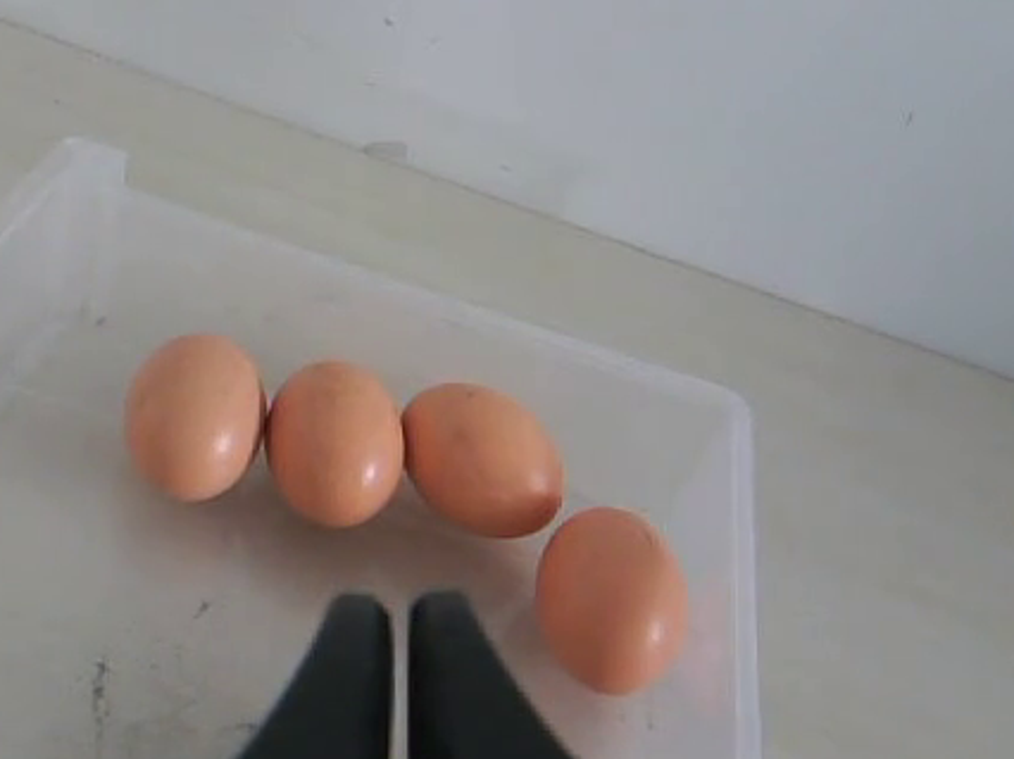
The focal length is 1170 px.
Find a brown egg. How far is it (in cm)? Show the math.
Position in the image: (608, 576)
Edges: (550, 539), (671, 660)
Apparent span = √((671 - 550)² + (660 - 539)²) = 171 px
True span ≈ 4.9 cm
Distance = focal length × true span / apparent span = 1170 × 4.9 / 171 = 33.5 cm
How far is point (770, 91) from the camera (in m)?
0.485
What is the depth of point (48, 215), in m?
0.383
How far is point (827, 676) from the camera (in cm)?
38.1
